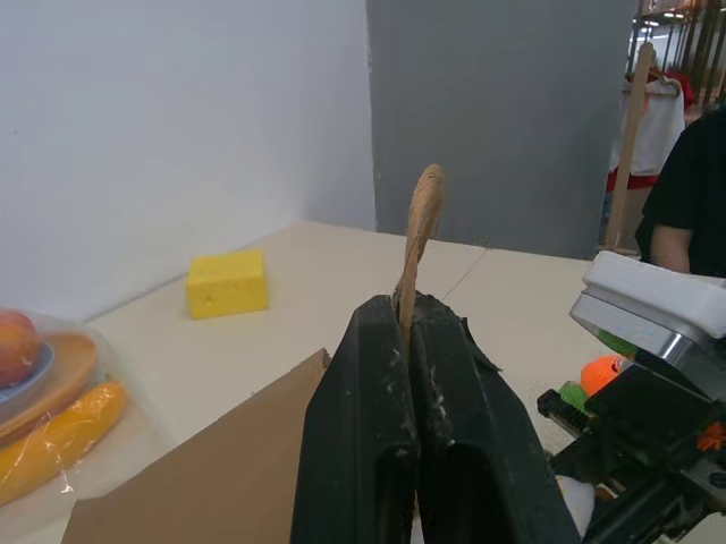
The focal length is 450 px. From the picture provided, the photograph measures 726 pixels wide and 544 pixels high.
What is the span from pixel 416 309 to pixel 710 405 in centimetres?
13.8

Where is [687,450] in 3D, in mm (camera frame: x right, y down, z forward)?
(114, 64, 156)

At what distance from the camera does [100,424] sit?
38.7 cm

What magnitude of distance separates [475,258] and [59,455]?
1.964 ft

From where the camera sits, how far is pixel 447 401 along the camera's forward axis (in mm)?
62

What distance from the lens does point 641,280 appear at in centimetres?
14.0

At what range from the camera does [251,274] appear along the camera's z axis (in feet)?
2.022

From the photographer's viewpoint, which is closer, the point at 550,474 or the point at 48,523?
the point at 550,474

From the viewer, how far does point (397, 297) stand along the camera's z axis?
0.086 meters

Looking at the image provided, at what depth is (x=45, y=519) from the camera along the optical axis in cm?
31.6

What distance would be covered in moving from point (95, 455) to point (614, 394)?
15.19 inches

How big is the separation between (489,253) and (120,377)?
0.572 metres

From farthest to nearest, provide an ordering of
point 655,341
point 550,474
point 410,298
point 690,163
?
point 690,163 > point 655,341 > point 410,298 > point 550,474

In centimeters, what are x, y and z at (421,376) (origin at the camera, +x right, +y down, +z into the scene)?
(0.8, 1.6, 6.7)

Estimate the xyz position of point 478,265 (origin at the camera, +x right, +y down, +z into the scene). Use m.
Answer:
(0.181, -0.008, 0.716)

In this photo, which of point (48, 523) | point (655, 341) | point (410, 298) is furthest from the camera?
point (48, 523)

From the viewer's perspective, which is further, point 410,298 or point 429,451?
point 410,298

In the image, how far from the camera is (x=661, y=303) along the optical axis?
0.134 m

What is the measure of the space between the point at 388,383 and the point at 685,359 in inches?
4.58

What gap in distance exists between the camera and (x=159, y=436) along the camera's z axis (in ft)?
1.278

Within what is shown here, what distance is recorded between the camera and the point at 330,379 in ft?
0.230

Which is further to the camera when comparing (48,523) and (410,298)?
(48,523)

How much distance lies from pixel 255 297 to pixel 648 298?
1.747 feet
